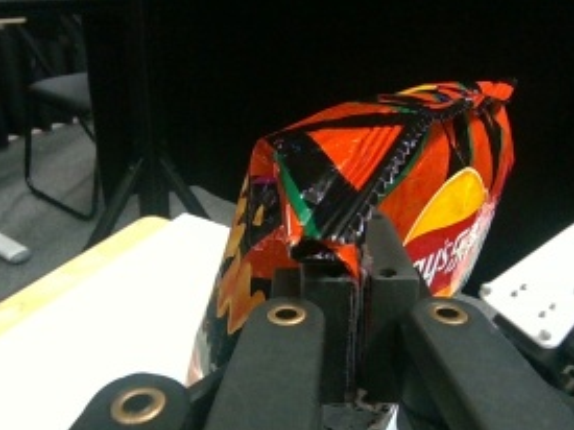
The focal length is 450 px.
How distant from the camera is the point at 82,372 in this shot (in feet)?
1.279

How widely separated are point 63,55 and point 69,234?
3.424 ft

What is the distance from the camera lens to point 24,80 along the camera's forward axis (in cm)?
204.5

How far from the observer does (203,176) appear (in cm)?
155.6

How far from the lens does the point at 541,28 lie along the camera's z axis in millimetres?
963

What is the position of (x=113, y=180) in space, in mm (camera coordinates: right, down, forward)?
(-578, -114, 1532)

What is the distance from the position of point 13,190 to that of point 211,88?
1018 millimetres

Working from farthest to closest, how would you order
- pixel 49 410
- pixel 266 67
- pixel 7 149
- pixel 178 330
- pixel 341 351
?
1. pixel 7 149
2. pixel 266 67
3. pixel 178 330
4. pixel 49 410
5. pixel 341 351

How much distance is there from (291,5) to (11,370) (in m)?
1.101

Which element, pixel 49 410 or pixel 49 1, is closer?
pixel 49 410

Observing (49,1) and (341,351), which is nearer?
(341,351)

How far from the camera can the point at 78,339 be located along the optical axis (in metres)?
0.377

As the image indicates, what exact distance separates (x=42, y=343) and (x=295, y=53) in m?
1.059

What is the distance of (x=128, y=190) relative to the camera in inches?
59.59

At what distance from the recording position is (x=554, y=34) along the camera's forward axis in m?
0.958

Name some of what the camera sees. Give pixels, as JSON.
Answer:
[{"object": "bag", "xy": [378, 186]}]

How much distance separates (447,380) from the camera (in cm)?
5.9

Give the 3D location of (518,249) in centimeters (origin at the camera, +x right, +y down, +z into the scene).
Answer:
(61.7, 9.2, 118.4)
